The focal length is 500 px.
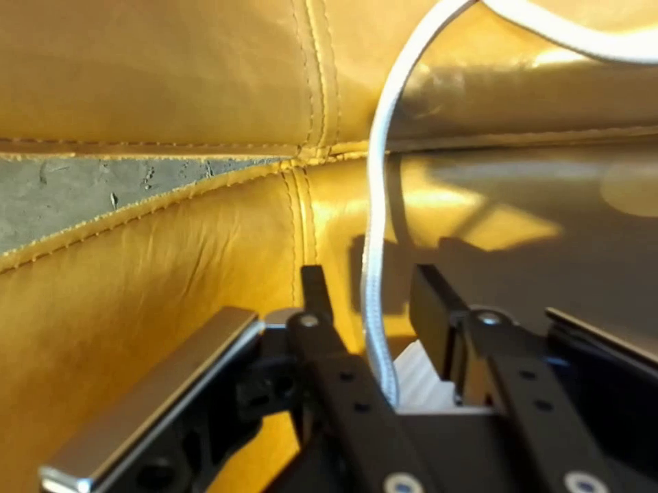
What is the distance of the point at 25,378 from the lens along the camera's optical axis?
0.15 m

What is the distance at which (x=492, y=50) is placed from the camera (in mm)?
194

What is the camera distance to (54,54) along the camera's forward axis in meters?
0.12

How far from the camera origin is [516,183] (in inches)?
8.31

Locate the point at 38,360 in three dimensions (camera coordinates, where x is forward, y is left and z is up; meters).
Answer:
(0.152, 0.092, -0.036)

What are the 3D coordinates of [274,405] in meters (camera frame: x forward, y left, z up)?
(0.122, 0.013, -0.039)

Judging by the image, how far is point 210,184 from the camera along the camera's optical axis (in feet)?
0.67

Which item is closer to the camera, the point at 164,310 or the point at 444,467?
the point at 444,467

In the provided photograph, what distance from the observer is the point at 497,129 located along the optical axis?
0.21 m

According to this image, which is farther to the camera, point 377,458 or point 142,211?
point 142,211

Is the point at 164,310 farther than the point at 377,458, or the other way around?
the point at 164,310

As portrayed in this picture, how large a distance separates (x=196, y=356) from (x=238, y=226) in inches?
4.14

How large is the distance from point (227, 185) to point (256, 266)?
0.04m

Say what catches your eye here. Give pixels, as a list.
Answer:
- white cord [373, 205]

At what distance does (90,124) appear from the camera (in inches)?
5.31

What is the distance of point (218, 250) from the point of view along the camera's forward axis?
8.12 inches

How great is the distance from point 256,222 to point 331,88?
64mm
